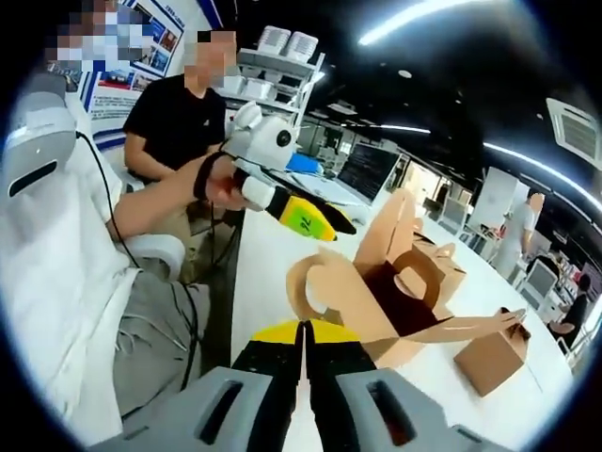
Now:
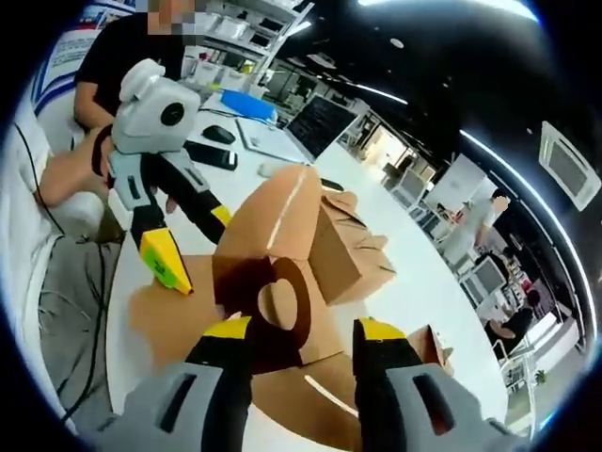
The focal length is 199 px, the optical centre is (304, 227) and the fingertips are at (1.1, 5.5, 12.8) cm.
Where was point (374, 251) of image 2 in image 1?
[447, 259]
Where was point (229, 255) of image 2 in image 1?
[365, 262]
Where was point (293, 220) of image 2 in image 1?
[402, 230]
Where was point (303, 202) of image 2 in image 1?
[407, 216]
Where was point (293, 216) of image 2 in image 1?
[402, 226]
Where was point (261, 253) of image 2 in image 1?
[383, 259]
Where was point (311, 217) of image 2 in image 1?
[412, 226]
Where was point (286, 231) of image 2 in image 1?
[398, 239]
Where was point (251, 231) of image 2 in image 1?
[379, 239]
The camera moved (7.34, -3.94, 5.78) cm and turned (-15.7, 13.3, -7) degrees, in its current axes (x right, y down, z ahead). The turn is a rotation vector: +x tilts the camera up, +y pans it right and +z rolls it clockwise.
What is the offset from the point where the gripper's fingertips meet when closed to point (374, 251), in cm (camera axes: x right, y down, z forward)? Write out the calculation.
In image 1: (447, 259)
Lens distortion: too large to triangulate
Depth ≈ 28.4 cm
Right of the camera ≈ 10.6 cm
Down from the camera ≈ 3.7 cm
Offset = (right, down, depth) − fingertips = (10.6, 3.7, 28.4) − (1.1, 5.5, 12.8) = (9.5, -1.8, 15.6) cm
Between the fingers? no
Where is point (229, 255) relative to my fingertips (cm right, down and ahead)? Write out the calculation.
In image 1: (365, 262)
Lens distortion: too large to triangulate
Depth ≈ 15.0 cm
Right of the camera ≈ -6.0 cm
Down from the camera ≈ 2.3 cm
Offset = (right, down, depth) − fingertips = (-6.0, 2.3, 15.0) − (1.1, 5.5, 12.8) = (-7.1, -3.2, 2.2) cm
Between the fingers? no
